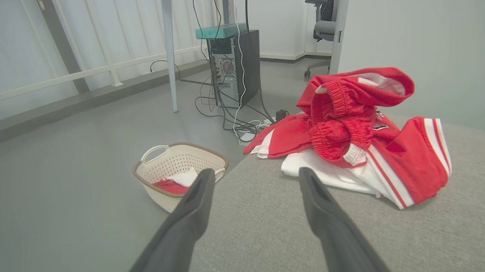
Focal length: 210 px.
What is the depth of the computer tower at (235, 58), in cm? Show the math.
Actual span ≈ 40.9 cm
Opposite edges: (232, 36), (241, 100)
Span in pixels = √((241 - 232)² + (100 - 36)²) = 65 px
Depth = focal length · actual span / span in pixels = 210 · 40.9 / 65 = 132.1 cm
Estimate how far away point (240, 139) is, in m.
1.222
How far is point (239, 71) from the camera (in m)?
1.398
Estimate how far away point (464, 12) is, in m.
0.493
